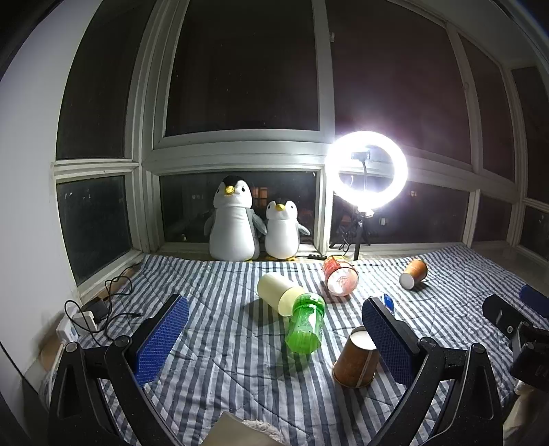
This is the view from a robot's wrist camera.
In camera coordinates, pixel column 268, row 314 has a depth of 0.451 metres.
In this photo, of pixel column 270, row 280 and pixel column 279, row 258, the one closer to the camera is pixel column 270, row 280.
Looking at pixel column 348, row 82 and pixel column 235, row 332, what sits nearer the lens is pixel column 235, row 332.
